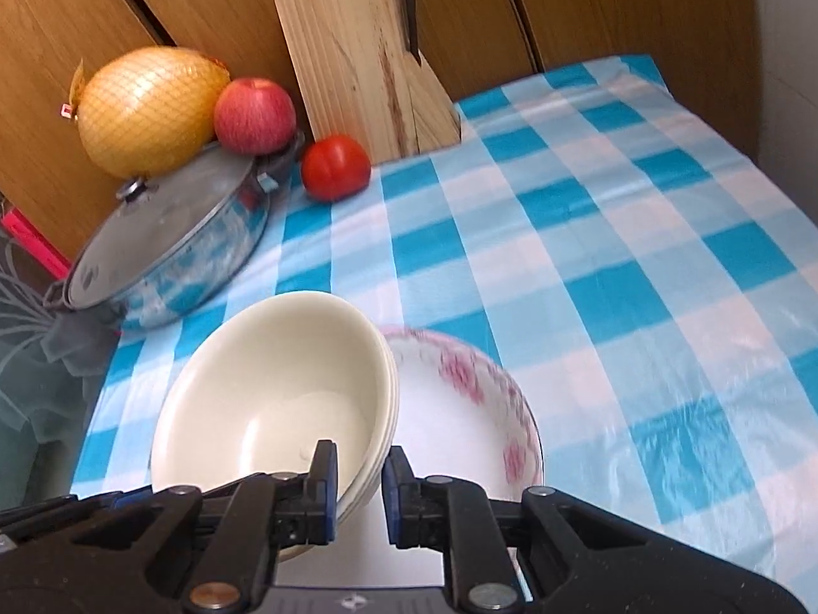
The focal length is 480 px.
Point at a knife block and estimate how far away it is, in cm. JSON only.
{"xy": [361, 80], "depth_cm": 41.1}
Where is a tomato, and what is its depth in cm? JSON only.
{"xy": [336, 163], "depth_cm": 43.1}
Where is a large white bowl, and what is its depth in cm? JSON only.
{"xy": [297, 370], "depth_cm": 19.4}
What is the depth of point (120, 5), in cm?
39.2
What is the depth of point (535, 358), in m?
0.263
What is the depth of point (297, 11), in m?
0.358
